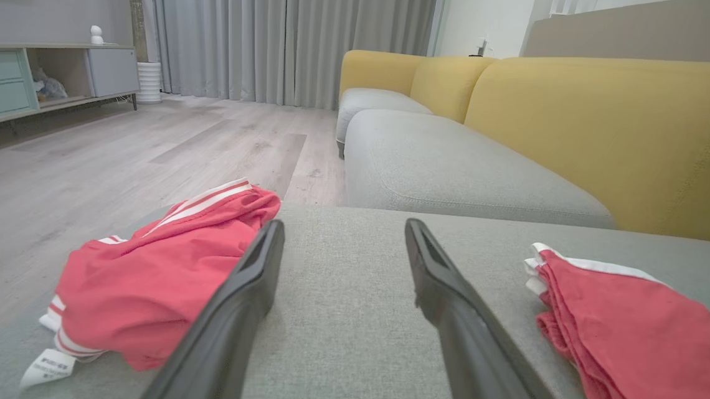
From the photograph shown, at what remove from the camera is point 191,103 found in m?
3.146

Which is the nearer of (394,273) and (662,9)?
(394,273)

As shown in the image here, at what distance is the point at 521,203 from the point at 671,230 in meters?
0.328

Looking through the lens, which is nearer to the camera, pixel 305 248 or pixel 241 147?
pixel 305 248

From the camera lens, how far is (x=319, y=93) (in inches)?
143.90

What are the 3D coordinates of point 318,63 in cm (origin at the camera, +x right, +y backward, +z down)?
(-42.2, -351.9, -157.3)

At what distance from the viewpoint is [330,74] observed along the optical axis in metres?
3.578

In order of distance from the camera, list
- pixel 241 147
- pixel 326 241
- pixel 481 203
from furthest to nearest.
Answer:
1. pixel 241 147
2. pixel 481 203
3. pixel 326 241

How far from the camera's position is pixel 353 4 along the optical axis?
330.2 cm

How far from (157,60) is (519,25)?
359.2cm

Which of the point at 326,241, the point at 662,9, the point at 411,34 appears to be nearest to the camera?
the point at 326,241

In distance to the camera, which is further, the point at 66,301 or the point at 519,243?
the point at 519,243

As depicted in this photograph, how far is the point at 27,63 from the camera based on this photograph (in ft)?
4.886

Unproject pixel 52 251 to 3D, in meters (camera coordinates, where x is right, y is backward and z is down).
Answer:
(-0.909, -0.839, 0.156)

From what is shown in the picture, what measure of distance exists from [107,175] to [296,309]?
1543 millimetres

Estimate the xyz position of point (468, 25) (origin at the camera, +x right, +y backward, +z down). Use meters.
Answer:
(0.909, -2.459, -1.398)

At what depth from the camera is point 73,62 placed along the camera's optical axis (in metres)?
1.930

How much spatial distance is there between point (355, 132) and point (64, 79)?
2.186 meters

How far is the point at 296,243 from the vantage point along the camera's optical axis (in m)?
0.348

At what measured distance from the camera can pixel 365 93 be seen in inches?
94.13

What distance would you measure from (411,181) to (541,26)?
60.58 inches

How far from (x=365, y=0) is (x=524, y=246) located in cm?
365.0

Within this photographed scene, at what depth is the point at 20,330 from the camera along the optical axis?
0.217 metres
